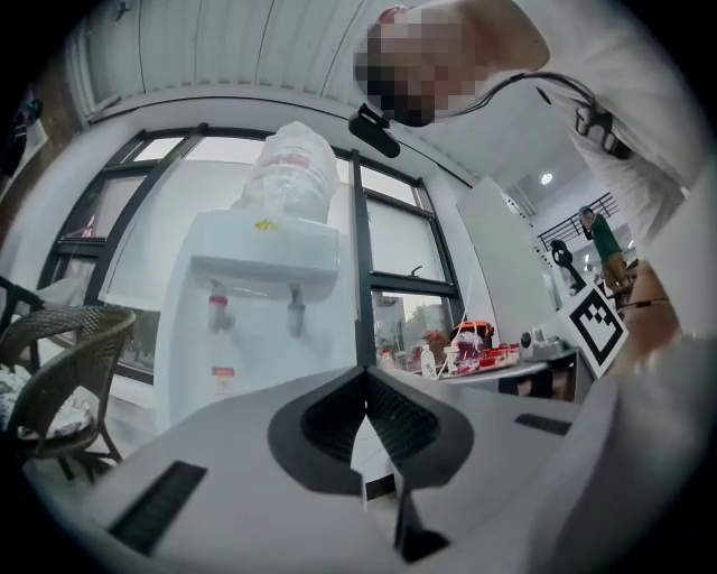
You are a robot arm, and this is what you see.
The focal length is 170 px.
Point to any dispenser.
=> (252, 326)
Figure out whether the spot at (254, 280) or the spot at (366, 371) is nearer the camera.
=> the spot at (366, 371)
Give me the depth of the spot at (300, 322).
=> 0.229m
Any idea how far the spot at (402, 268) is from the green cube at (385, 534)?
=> not in this picture
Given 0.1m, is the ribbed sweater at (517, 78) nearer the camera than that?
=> ribbed sweater not found
